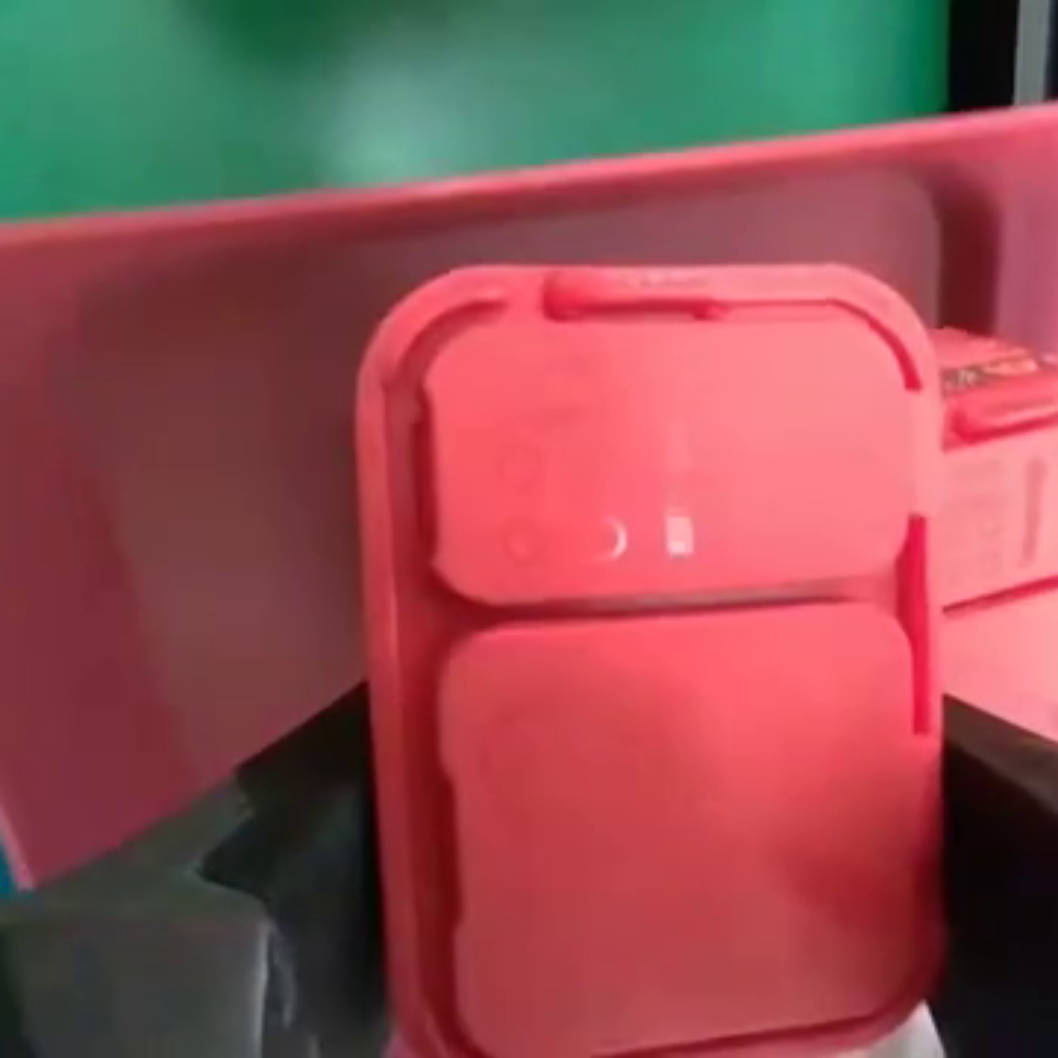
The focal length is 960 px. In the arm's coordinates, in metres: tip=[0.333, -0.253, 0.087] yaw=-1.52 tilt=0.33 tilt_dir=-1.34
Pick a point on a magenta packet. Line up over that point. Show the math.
Magenta packet: at (650, 648)
Where the gripper would land: (646, 694)
Offset right in the picture ≈ -0.014 m
Offset up in the picture ≈ 0.021 m
Picture right, in the arm's axes = (cos(yaw), sin(yaw)) = (cos(-1.52), sin(-1.52)) = (0.051, -0.999)
Picture up, in the arm's axes = (-sin(yaw), cos(yaw)) = (0.999, 0.051)
Move = offset right · picture right + offset up · picture up = -0.014 · (0.051, -0.999) + 0.021 · (0.999, 0.051) = (0.020, 0.015) m
Goal = tip + move = (0.333, -0.253) + (0.020, 0.015) = (0.353, -0.238) m
Length of the move = √(0.020² + 0.015²) = 0.025 m
Already lined up (within 0.02 m)? 0.025 ≥ 0.02, so no
